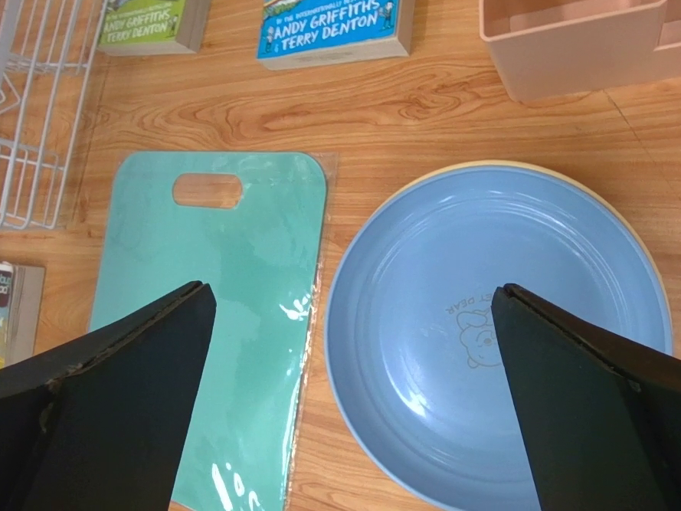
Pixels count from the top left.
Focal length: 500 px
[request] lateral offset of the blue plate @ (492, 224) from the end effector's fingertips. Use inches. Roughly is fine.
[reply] right 4in
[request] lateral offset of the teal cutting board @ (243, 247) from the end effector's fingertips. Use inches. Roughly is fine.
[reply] left 4in
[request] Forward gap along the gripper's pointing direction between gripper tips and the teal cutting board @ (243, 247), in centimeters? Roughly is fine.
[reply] about 17cm
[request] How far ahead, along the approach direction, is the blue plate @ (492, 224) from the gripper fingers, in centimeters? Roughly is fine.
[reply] about 12cm
